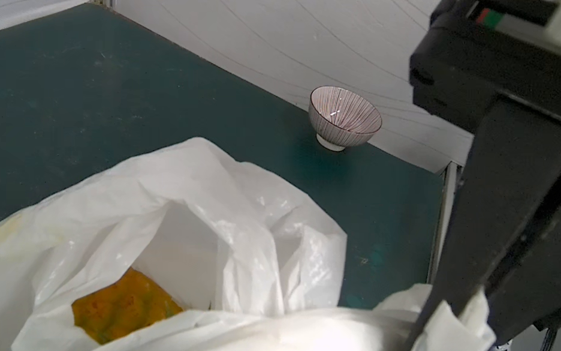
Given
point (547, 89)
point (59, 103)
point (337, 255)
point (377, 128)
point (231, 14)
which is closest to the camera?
point (547, 89)

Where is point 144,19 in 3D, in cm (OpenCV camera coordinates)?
(-27.7, -29.3, 78.9)

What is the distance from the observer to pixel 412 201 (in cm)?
60.5

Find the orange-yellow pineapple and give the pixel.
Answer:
[125,306]

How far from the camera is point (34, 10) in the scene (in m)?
0.656

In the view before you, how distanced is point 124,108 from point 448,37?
1.673 feet

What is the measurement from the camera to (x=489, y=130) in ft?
0.370

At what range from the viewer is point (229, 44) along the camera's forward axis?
0.752 m

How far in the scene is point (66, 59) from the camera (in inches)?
23.18

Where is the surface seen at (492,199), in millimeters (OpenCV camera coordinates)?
(54, 6, 113)

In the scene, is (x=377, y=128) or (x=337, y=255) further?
(x=377, y=128)

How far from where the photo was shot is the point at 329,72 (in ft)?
2.333

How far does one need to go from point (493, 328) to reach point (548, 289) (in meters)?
0.018

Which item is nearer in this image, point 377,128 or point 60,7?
point 377,128

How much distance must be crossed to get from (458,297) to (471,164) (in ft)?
0.112

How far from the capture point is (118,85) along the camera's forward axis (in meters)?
0.584

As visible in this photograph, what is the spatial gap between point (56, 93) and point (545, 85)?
567 millimetres

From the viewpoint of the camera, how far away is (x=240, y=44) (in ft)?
2.439
